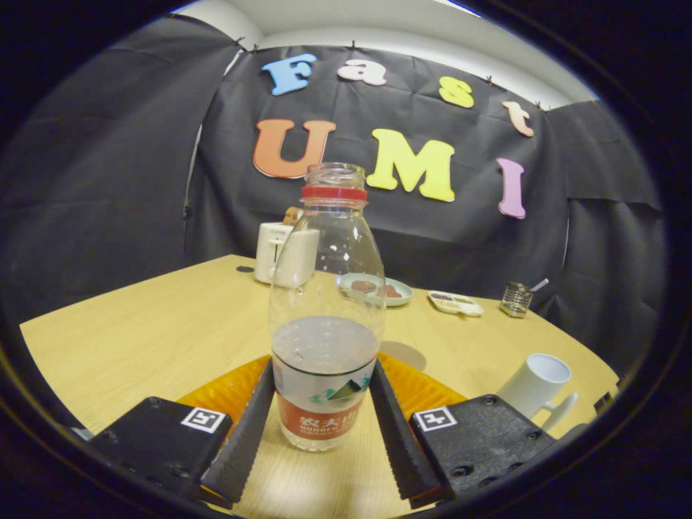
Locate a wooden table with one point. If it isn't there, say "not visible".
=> (141, 331)
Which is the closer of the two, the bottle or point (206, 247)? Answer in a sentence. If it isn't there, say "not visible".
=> From the camera's viewpoint, the closer of the bottle and point (206, 247) is the bottle.
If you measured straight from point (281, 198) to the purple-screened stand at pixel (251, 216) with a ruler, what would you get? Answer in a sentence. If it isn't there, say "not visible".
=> not visible
